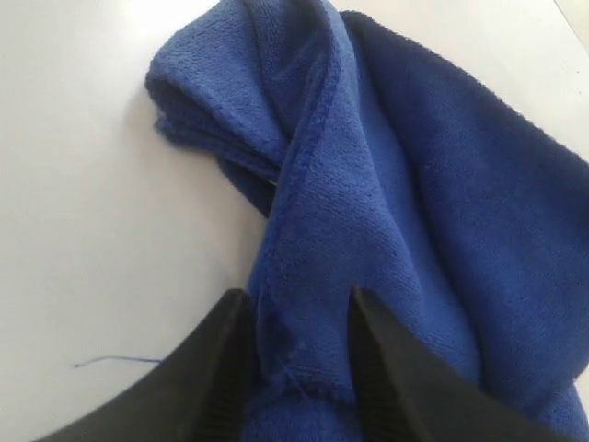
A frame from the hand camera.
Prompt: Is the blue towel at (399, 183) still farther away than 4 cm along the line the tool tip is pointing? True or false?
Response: true

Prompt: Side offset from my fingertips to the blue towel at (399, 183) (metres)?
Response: 0.043 m right

